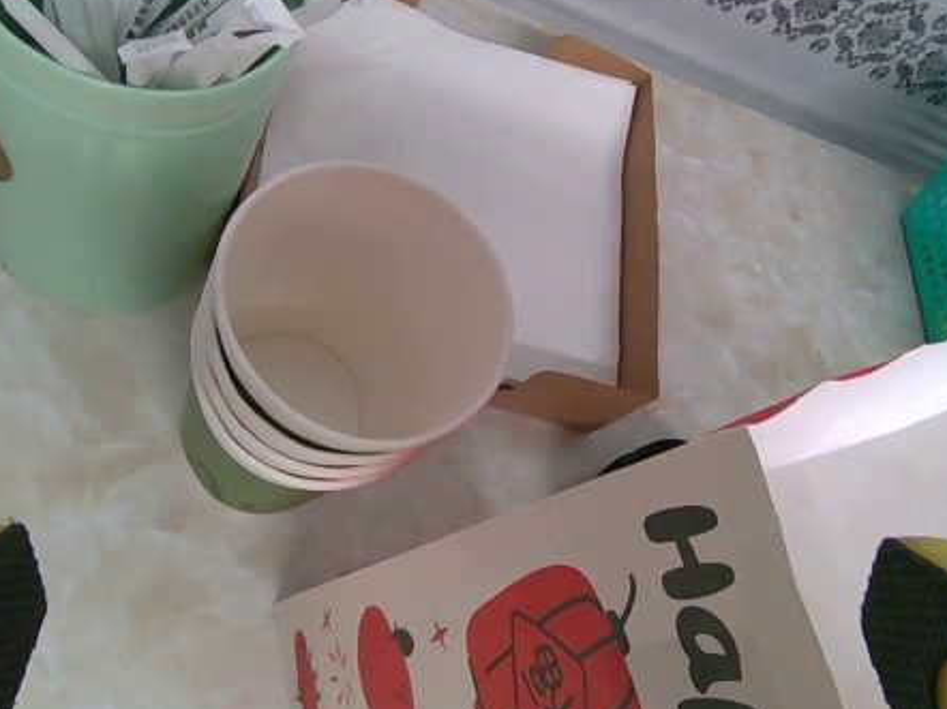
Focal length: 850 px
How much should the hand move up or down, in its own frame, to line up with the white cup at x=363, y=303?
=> Down: 75mm.
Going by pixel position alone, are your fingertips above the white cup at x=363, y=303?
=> No.
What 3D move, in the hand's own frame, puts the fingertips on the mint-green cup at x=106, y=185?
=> Left: 114mm, then down: 26mm, then forward: 191mm.
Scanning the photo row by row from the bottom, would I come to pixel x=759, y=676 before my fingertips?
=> Yes.
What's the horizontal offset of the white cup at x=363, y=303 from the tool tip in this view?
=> Left: 33mm.
